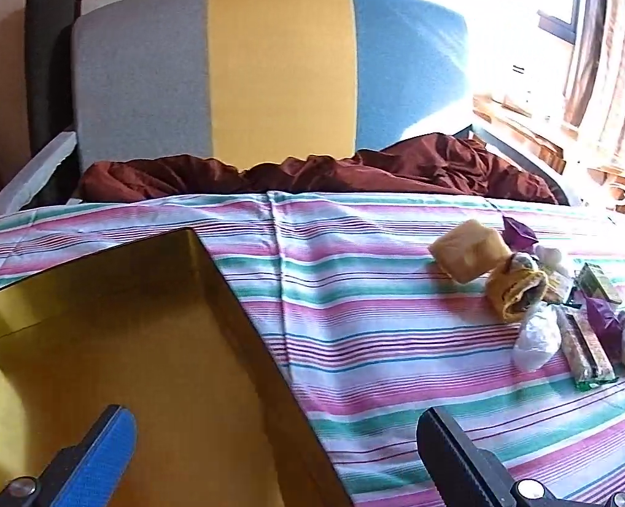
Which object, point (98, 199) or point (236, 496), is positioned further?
point (98, 199)

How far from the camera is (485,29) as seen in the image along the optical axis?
45.15 inches

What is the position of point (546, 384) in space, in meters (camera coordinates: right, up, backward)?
(0.212, -0.107, -0.273)

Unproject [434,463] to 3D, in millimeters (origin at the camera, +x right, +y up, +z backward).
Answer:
(36, -57, -90)

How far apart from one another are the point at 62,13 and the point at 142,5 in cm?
29.0

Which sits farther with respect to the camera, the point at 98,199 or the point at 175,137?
the point at 175,137

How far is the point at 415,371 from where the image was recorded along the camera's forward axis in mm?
276

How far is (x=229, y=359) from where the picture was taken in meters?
0.275

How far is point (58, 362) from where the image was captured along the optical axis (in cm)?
25.5

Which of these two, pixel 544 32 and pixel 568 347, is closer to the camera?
pixel 568 347

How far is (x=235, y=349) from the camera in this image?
0.283m

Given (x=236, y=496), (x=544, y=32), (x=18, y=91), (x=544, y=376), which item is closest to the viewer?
(x=236, y=496)

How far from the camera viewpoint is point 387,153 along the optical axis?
0.718m

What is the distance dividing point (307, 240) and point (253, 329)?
0.202 metres

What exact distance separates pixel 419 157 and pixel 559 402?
0.514m

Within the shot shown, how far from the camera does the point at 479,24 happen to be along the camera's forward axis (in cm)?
113.6

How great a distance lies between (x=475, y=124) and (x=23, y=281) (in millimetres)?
1160

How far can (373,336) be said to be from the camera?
305 mm

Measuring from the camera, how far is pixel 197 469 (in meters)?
0.203

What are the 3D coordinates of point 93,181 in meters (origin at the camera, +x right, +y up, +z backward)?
(-0.326, 0.119, -0.496)

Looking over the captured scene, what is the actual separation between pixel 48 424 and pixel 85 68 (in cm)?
94.4

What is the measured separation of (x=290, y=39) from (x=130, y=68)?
0.415 m

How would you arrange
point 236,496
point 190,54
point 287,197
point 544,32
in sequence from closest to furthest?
point 236,496
point 287,197
point 190,54
point 544,32
